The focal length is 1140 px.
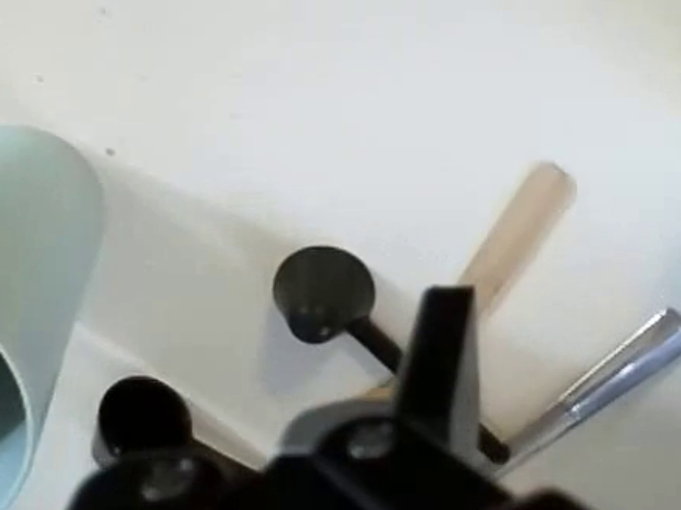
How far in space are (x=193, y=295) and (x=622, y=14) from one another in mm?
187

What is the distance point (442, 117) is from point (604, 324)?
0.107 meters

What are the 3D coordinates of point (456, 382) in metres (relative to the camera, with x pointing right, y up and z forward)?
(0.013, -0.015, 0.131)

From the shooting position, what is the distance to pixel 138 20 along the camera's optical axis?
39.2 centimetres

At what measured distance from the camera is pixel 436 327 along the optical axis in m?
0.144

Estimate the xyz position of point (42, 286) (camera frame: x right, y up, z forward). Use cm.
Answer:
(-7.9, -0.8, 33.6)

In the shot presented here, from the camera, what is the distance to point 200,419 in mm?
463

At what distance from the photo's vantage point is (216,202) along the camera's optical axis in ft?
1.381

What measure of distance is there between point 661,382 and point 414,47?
170 millimetres

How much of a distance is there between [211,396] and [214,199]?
8.3cm

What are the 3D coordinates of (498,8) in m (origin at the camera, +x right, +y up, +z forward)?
(0.053, 0.084, 0.381)

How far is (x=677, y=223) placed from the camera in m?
0.414

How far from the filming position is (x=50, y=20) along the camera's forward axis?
0.394 meters

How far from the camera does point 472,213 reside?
417mm

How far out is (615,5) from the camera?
0.378 metres

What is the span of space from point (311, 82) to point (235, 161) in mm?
40

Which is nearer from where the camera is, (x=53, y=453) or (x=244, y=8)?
(x=244, y=8)

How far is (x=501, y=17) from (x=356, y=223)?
0.093 metres

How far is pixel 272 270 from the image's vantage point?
432mm
